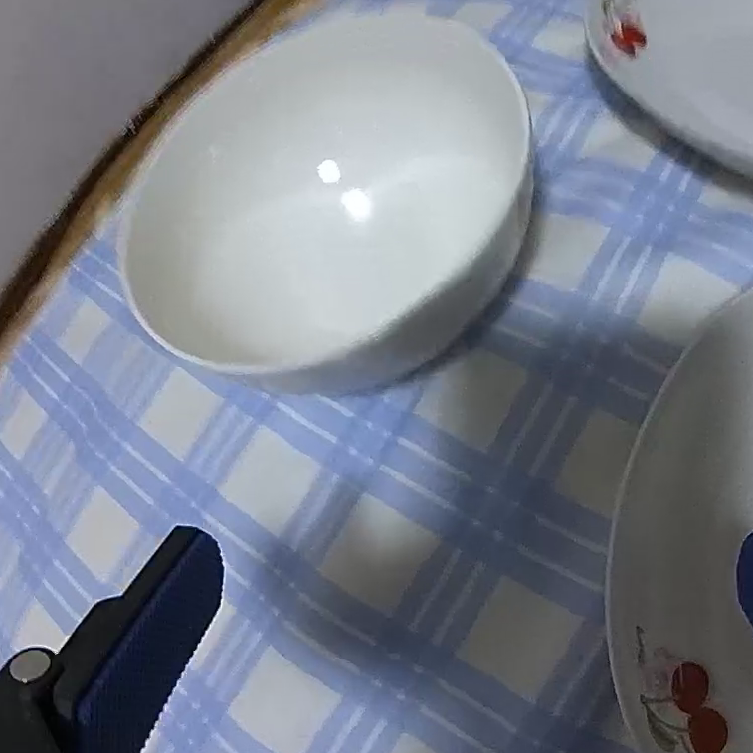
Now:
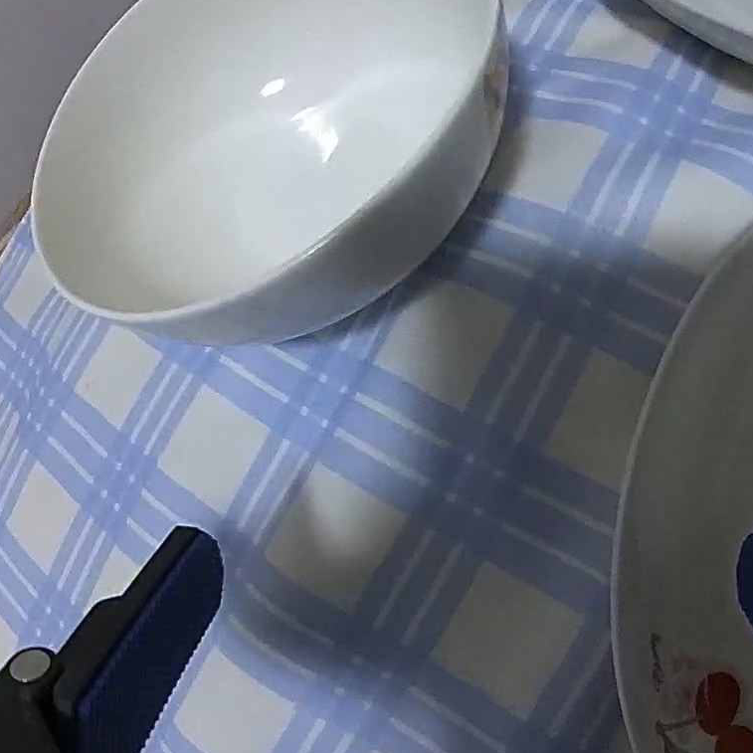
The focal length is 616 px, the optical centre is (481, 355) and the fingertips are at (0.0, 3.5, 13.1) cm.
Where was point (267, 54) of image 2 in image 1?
[320, 142]
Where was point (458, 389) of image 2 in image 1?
[481, 435]
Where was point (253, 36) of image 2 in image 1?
[308, 126]
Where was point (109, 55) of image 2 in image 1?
[185, 135]
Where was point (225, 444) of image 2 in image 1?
[280, 475]
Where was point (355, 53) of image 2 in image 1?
[399, 147]
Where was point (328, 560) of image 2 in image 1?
[373, 573]
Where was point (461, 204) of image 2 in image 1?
[492, 289]
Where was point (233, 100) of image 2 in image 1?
[289, 178]
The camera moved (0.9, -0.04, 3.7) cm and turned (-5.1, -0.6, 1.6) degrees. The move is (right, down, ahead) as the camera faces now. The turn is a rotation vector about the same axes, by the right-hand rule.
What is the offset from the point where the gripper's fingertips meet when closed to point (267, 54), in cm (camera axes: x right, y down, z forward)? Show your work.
In image 1: (320, 142)
Lens distortion: too large to triangulate
Depth ≈ 17.5 cm
Right of the camera ≈ -7.0 cm
Down from the camera ≈ -9.8 cm
From the fingertips = (right, down, depth) − fingertips = (-7.0, -9.8, 17.5) − (0.0, 3.5, 13.1) = (-7.0, -13.3, 4.4) cm
Between the fingers? no
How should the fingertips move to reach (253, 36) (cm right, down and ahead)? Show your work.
In image 1: (308, 126)
Lens distortion: too large to triangulate
Depth ≈ 16.9 cm
Right of the camera ≈ -7.3 cm
Down from the camera ≈ -10.2 cm
From the fingertips = (right, down, depth) − fingertips = (-7.3, -10.2, 16.9) − (0.0, 3.5, 13.1) = (-7.3, -13.7, 3.8) cm
Between the fingers? no
